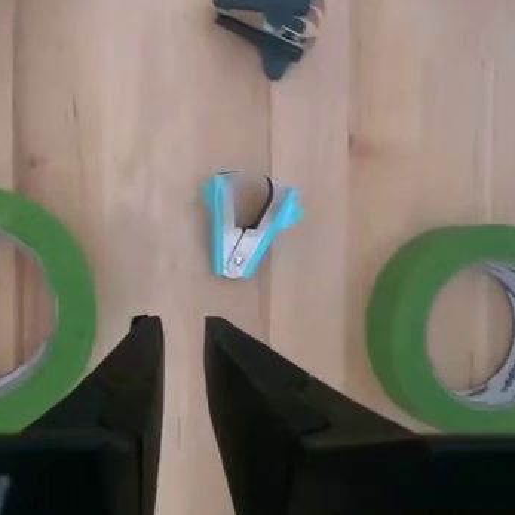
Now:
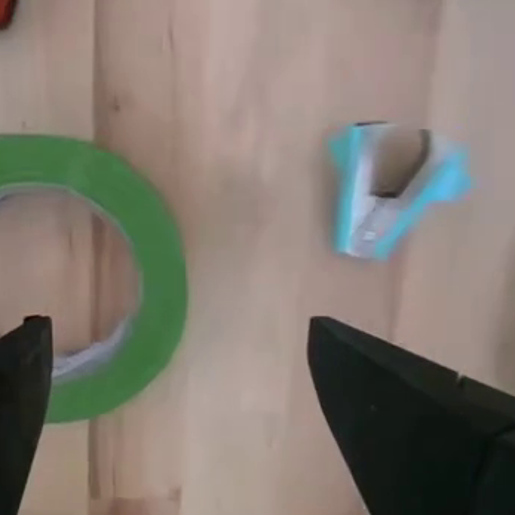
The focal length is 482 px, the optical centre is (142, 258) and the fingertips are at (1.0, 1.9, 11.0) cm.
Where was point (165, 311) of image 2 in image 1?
[78, 331]
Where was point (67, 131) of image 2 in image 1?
out of view
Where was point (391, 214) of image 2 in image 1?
[252, 241]
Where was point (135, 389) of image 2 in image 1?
[51, 403]
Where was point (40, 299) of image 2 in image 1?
out of view
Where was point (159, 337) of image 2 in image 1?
[74, 355]
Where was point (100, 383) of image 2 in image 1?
[17, 401]
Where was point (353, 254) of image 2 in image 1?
[228, 275]
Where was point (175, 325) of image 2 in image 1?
[87, 344]
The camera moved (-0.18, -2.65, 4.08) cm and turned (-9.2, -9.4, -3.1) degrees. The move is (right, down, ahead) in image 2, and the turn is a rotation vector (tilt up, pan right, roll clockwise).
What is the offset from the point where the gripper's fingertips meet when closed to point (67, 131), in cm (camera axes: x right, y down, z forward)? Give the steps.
Match in image 1: out of view, so can't triangulate
Estimated depth ≈ 20.2 cm
Right of the camera = (x - centre x) * depth / focal length = (67 - 142) * 20.2 / 482 = -3.1 cm
Down from the camera = (y - centre y) * depth / focal length = (131 - 258) * 20.2 / 482 = -5.3 cm
Offset = (right, down, depth) - fingertips = (-3.1, -5.3, 20.2) - (1.0, 1.9, 11.0) = (-4.1, -7.2, 9.2) cm
Between the fingers? no
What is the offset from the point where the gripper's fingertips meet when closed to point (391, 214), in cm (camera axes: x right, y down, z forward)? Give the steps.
Match in image 1: (252, 241)
Lens distortion: small
With the camera's turn undone = (252, 241) rotated by (9.2, 9.4, 3.1) degrees = (345, 168)
Parallax in x = 345 - 391 = -46 px
Pixels from centre = 345 - 142 = 203 px
Depth = (focal length * move right - pixels from centre * move ahead) / parallax = (482 * (-0.18) - 203 * 4.08) / (-46) = (-86.76 - 828.24) / (-46) = -915 / (-46) = 19.9 cm
Right of the camera = (x - centre x) * depth / focal length = (391 - 142) * 19.9 / 482 = 10.3 cm
Down from the camera = (y - centre y) * depth / focal length = (214 - 258) * 19.9 / 482 = -1.8 cm
Offset = (right, down, depth) - fingertips = (10.3, -1.8, 19.9) - (1.0, 1.9, 11.0) = (9.3, -3.7, 8.9) cm
Between the fingers? no
